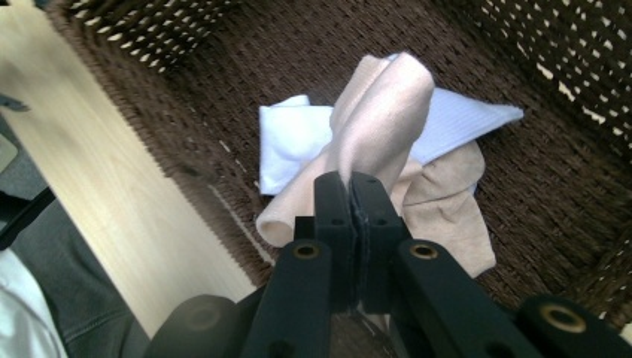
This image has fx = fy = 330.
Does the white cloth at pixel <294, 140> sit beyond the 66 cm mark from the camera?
No.
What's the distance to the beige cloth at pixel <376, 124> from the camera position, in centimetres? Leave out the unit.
11.6
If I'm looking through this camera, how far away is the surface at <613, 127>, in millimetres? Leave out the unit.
241
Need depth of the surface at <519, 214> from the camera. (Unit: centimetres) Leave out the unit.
25.6
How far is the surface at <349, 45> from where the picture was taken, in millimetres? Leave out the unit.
299
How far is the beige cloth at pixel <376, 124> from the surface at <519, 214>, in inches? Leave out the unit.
8.0
